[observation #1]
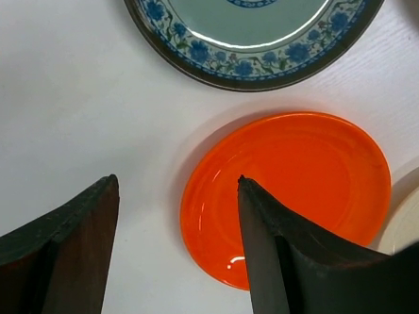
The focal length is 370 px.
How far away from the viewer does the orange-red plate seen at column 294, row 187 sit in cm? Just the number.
27.0
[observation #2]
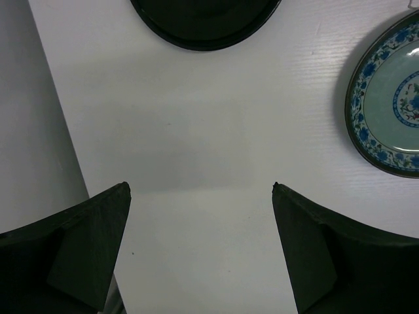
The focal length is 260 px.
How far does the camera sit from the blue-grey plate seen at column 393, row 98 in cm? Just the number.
23.6
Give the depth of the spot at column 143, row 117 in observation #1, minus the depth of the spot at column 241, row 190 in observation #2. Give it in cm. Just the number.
-6.1
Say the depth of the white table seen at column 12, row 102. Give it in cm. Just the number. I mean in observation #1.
21.7
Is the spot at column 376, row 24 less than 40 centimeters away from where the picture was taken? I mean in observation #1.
yes
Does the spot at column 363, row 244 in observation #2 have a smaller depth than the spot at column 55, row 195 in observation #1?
yes
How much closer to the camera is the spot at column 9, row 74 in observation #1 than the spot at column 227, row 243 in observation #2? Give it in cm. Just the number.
11.3
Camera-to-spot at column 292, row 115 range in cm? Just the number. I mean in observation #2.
25.9
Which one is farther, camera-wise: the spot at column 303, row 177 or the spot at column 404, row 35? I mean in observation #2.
spot at column 303, row 177
